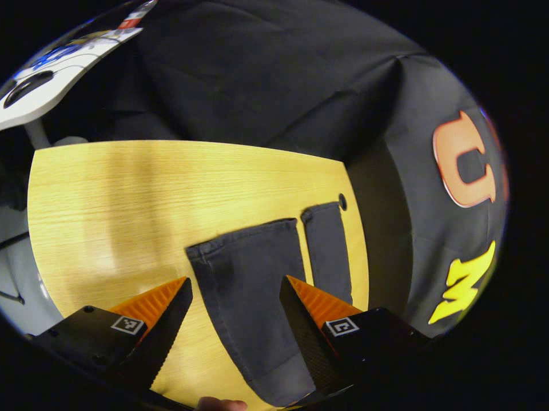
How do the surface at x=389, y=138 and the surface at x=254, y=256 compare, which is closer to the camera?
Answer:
The nearer to the camera, of the surface at x=389, y=138 and the surface at x=254, y=256, is the surface at x=254, y=256.
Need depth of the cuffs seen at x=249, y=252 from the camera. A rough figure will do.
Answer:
The depth of the cuffs seen at x=249, y=252 is 9 inches.
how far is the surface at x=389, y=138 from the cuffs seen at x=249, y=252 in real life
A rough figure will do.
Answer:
As the crow flies, the cuffs seen at x=249, y=252 to the surface at x=389, y=138 is 22 inches.
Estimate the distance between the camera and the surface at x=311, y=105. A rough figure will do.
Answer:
The distance from the camera to the surface at x=311, y=105 is 22 inches.
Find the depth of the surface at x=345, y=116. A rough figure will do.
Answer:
The camera sees the surface at x=345, y=116 at a depth of 22 inches.
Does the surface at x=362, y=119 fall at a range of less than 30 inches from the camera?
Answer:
yes
